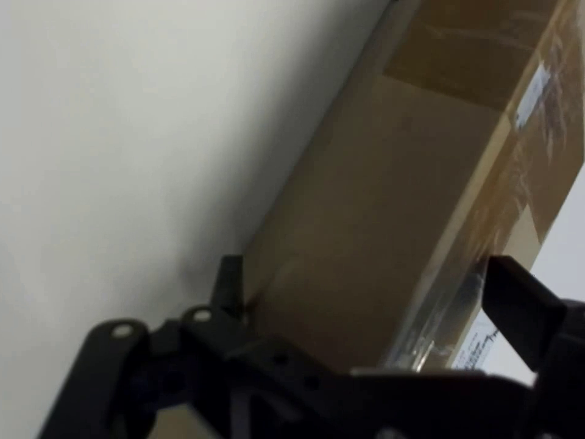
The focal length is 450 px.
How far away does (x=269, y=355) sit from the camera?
3.64 inches

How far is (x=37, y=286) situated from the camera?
0.141 m

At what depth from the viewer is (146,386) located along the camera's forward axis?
4.28 inches

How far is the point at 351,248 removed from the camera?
0.139m

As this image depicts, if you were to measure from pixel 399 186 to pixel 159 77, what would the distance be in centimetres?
8.6

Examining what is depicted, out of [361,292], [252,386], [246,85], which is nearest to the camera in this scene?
[252,386]

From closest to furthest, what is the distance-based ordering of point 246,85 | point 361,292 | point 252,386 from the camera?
point 252,386, point 361,292, point 246,85

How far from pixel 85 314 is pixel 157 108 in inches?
2.96

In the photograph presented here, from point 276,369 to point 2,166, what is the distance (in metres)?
0.102

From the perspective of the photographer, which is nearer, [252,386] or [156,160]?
[252,386]

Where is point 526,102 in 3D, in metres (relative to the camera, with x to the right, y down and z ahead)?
(0.071, -0.036, 0.139)

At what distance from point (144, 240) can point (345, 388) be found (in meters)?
0.101

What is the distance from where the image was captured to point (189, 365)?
0.113 m

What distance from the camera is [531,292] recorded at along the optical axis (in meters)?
0.135

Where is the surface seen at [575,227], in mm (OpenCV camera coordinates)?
(214, 6, 346)

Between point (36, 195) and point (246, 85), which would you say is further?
point (246, 85)

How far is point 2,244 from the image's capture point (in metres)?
0.133

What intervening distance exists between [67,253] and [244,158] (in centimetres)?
7.1

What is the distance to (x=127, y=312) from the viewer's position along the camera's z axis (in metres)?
0.160

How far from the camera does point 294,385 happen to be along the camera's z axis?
84mm

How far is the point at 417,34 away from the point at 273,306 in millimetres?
104

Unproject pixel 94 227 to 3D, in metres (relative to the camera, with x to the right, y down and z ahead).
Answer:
(-0.066, 0.003, 0.147)
